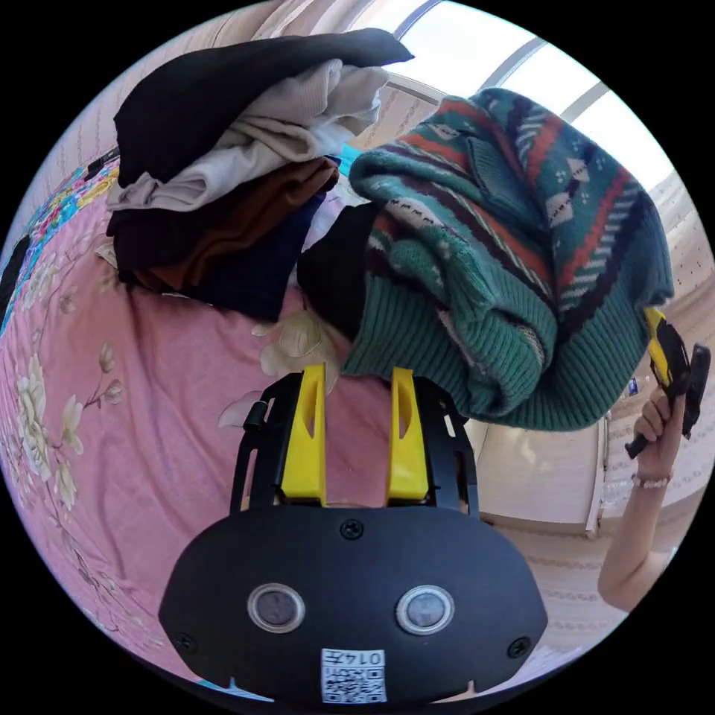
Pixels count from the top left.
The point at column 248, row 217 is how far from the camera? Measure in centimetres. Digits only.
16.7
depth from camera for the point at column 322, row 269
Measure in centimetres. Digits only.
22.0
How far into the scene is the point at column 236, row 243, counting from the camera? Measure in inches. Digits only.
7.2
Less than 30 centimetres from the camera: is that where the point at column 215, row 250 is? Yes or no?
Yes.
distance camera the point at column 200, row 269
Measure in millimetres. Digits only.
172
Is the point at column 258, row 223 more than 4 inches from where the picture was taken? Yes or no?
Yes.
